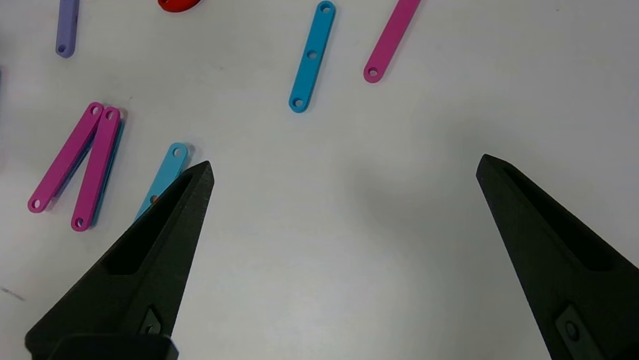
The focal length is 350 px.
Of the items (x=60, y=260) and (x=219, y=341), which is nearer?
(x=219, y=341)

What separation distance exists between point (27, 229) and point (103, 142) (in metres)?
0.126

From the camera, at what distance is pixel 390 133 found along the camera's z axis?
0.313 meters

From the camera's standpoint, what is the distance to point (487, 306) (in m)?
0.271

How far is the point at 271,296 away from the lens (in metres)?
0.301

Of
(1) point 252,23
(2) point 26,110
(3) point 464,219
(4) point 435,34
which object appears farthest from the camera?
(2) point 26,110

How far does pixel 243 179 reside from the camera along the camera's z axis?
0.328 meters

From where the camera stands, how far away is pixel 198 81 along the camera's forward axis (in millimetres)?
357

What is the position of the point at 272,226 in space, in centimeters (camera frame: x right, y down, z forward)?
(-4.2, 4.2, 31.4)

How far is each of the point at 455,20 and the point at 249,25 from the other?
20.4 centimetres

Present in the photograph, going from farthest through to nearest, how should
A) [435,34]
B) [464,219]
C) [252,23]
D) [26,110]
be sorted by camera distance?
[26,110] → [252,23] → [435,34] → [464,219]

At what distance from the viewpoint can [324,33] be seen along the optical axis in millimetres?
336

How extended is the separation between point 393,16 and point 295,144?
0.153m

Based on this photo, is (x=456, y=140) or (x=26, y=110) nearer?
(x=456, y=140)

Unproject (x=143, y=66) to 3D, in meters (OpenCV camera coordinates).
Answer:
(-0.191, -0.123, 0.372)

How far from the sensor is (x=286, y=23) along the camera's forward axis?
0.353 m

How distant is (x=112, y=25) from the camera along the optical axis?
1.279ft

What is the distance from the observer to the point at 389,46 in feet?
1.056

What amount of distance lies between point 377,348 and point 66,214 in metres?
0.332

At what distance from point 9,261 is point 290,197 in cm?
30.5

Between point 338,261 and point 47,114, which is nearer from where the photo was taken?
point 338,261

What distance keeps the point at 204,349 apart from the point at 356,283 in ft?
0.484

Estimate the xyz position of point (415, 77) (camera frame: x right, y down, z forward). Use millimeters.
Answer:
(89, -95, 320)
